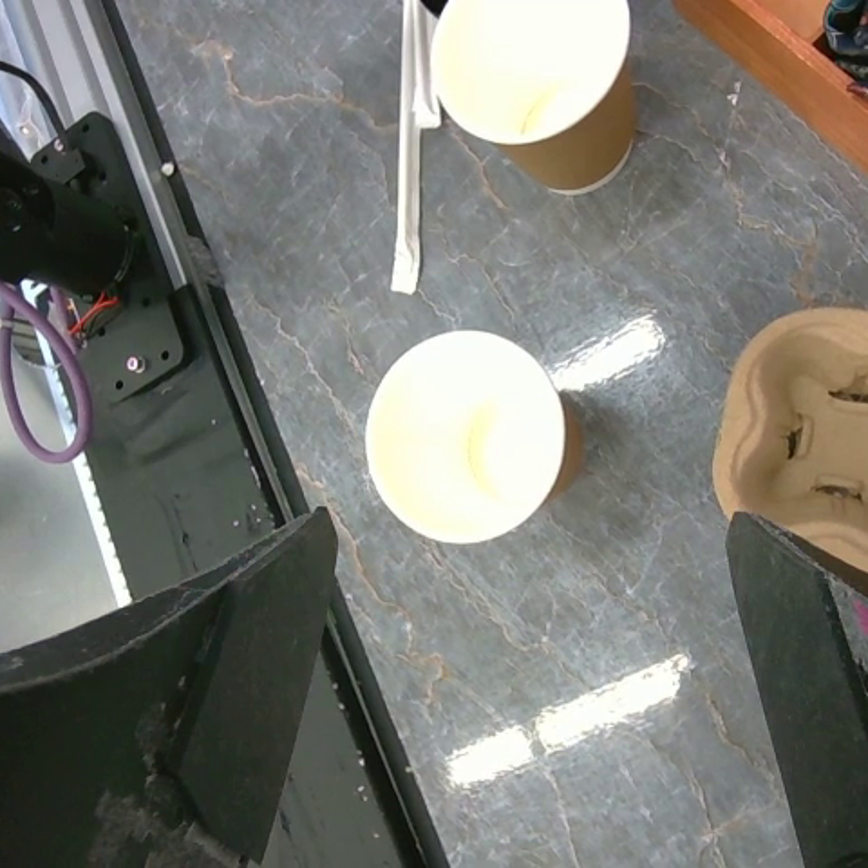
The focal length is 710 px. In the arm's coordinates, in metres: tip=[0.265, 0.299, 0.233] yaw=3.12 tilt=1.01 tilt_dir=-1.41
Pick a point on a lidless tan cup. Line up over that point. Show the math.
Lidless tan cup: at (532, 76)
Where the gripper would land: (652, 526)
Gap right in the image ≈ -0.053 m
Gap up in the image ≈ 0.235 m
Image right, in the arm's axes = (cos(yaw), sin(yaw)) = (cos(3.12), sin(3.12)) = (-1.000, 0.022)
Image up, in the arm's axes = (-sin(yaw), cos(yaw)) = (-0.022, -1.000)
Move = gap right * image right + gap up * image up = -0.053 * (-1.000, 0.022) + 0.235 * (-0.022, -1.000) = (0.048, -0.236) m
Target = tip + move = (0.265, 0.299) + (0.048, -0.236) = (0.313, 0.063) m
Length of the move = sqrt(0.048^2 + (-0.236)^2) = 0.241 m
Lined up before the move (within 0.02 m)? 0.241 >= 0.02, so no
